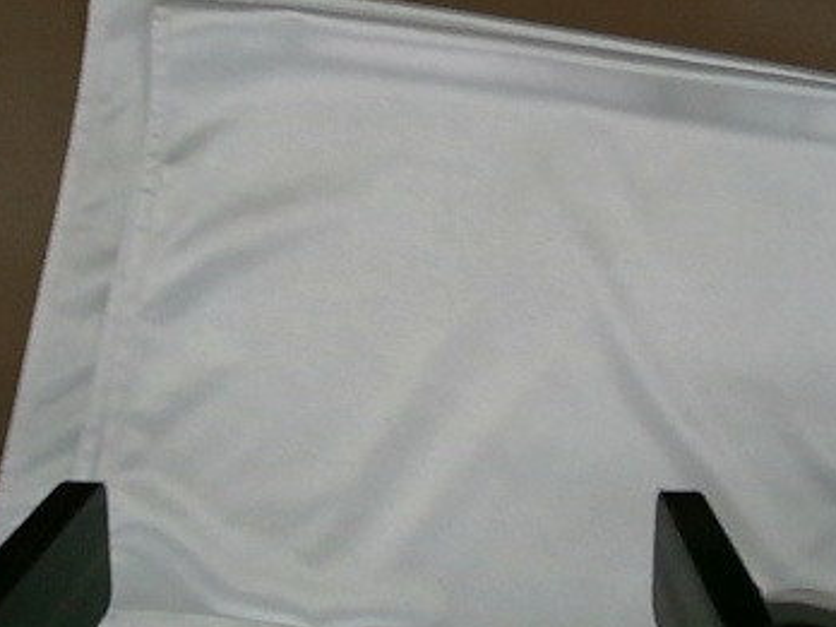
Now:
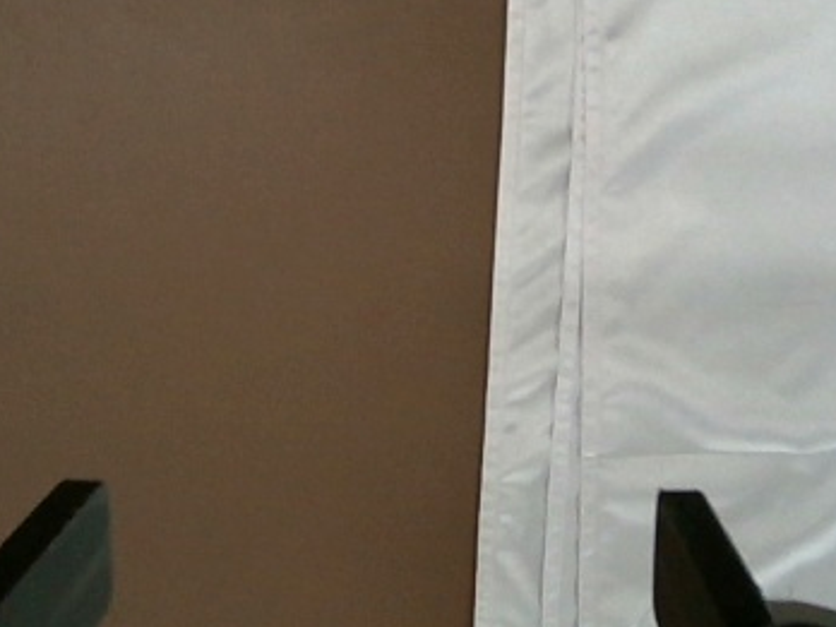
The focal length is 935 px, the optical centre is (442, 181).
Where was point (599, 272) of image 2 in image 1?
[125, 400]
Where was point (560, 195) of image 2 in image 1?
[98, 314]
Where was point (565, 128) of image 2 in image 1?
[113, 246]
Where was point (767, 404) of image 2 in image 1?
[285, 569]
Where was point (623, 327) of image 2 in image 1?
[142, 463]
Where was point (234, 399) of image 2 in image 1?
out of view
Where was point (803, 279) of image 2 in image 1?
[337, 436]
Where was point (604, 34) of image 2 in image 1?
[163, 158]
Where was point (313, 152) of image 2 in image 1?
out of view
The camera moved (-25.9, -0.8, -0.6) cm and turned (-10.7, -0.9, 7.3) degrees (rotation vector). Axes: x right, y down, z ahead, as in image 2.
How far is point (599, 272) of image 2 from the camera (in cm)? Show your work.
Same point in image 1: (125, 400)
Lens distortion: small
Without the rotation = (125, 400) rotated by (10.7, 0.9, -7.3) degrees = (169, 257)
Parallax in x = 169 - 599 = -430 px
Pixels from centre = 169 - 442 = -273 px
Depth = (focal length × move right - pixels from centre × move ahead) / parallax = (935 × (-25.9) - (-273) × (-0.6)) / (-430) = (-24216.5 - 163.8) / (-430) = -24380.3 / (-430) = 56.7 cm
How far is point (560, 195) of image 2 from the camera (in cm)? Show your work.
Same point in image 1: (98, 314)
Lens distortion: small
Without the rotation = (98, 314) rotated by (10.7, 0.9, -7.3) degrees = (127, 180)
Parallax in x = 127 - 560 = -433 px
Pixels from centre = 127 - 442 = -315 px
Depth = (focal length × move right - pixels from centre × move ahead) / parallax = (935 × (-25.9) - (-315) × (-0.6)) / (-433) = (-24216.5 - 189) / (-433) = -24405.5 / (-433) = 56.4 cm
